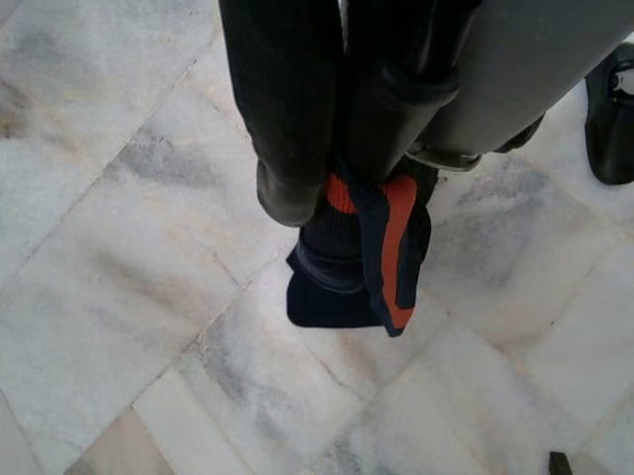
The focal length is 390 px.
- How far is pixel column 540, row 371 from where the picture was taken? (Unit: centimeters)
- 55.5 cm
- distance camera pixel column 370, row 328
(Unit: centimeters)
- 58.7 cm
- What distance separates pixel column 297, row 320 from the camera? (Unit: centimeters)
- 59.2 cm
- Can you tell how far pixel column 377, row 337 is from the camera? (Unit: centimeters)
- 58.5 cm
